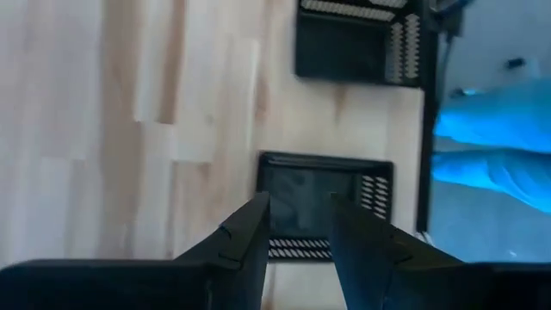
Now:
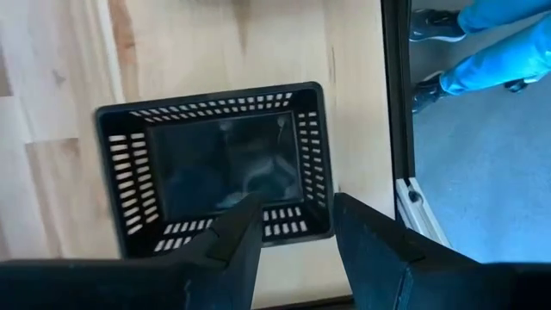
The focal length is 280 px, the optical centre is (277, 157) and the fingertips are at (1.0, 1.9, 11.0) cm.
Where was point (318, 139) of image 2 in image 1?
[386, 198]
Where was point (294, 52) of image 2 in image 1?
[366, 134]
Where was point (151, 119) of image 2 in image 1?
[273, 162]
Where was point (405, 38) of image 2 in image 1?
[432, 138]
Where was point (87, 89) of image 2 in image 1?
[227, 130]
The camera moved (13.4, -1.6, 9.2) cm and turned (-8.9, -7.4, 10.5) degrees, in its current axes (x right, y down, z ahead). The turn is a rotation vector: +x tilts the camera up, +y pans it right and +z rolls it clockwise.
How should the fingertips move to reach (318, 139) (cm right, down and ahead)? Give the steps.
In image 1: (386, 198)
Lens distortion: small
Without the rotation = (386, 198) rotated by (8.9, 7.4, -10.5) degrees = (431, 130)
Shift in x = 431 − 318 = 113 px
Pixels from centre = 431 − 277 = 154 px
Depth = (focal length × move right − pixels from centre × move ahead) ÷ shift = (280 × 13.4 − 154 × 9.2) ÷ 113 = (3752 − 1416.8) ÷ 113 = 2335.2 ÷ 113 = 20.7 cm
Right of the camera = (x − centre x) × depth ÷ focal length = (318 − 277) × 20.7 ÷ 280 = 3.0 cm
Down from the camera = (y − centre y) × depth ÷ focal length = (139 − 157) × 20.7 ÷ 280 = -1.3 cm
Offset = (right, down, depth) − fingertips = (3.0, -1.3, 20.7) − (1.0, 1.9, 11.0) = (2.0, -3.2, 9.7) cm
Between the fingers? no
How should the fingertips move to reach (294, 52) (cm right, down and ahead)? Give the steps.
In image 1: (366, 134)
Lens distortion: small
Without the rotation = (366, 134) rotated by (8.9, 7.4, -10.5) degrees = (401, 66)
Shift in x = 401 − 294 = 107 px
Pixels from centre = 401 − 277 = 124 px
Depth = (focal length × move right − pixels from centre × move ahead) ÷ shift = (280 × 13.4 − 124 × 9.2) ÷ 107 = (3752 − 1140.8) ÷ 107 = 2611.2 ÷ 107 = 24.4 cm
Right of the camera = (x − centre x) × depth ÷ focal length = (294 − 277) × 24.4 ÷ 280 = 1.5 cm
Down from the camera = (y − centre y) × depth ÷ focal length = (52 − 157) × 24.4 ÷ 280 = -9.2 cm
Offset = (right, down, depth) − fingertips = (1.5, -9.2, 24.4) − (1.0, 1.9, 11.0) = (0.5, -11.1, 13.4) cm
Between the fingers? no
